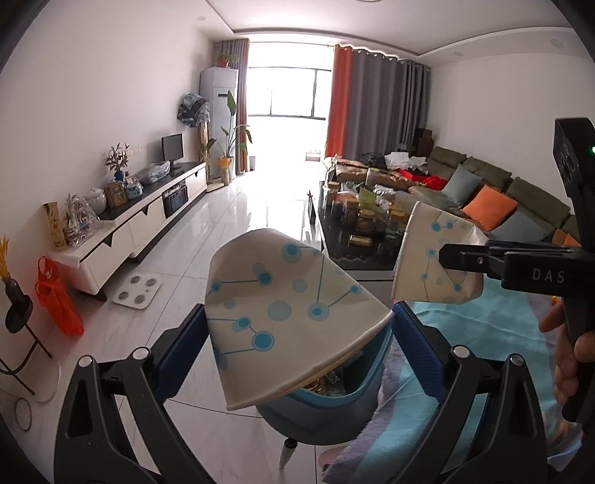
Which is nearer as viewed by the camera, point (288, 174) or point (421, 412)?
point (421, 412)

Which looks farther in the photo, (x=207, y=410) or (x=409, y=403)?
(x=207, y=410)

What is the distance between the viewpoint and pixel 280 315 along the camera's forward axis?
103mm

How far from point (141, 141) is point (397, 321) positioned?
93.97 inches

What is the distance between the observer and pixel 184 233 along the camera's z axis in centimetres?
183.2

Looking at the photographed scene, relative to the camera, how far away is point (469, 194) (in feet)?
5.711

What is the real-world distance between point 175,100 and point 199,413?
2918 mm

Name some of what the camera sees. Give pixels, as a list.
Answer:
- blue plastic trash bin (328, 414)

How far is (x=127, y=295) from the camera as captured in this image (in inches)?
42.44

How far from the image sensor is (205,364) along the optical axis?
82.2 centimetres

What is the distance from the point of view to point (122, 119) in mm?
1264

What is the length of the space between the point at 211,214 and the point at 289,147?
2.523 metres

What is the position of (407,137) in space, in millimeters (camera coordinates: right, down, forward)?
(1778, -1710, 3241)

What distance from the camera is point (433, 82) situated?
2.692 m

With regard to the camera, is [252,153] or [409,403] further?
[252,153]

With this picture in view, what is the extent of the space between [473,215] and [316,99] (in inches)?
131.00

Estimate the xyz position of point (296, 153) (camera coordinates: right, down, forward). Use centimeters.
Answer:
(-7.7, -166.1, 417.5)

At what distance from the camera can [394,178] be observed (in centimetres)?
234.0
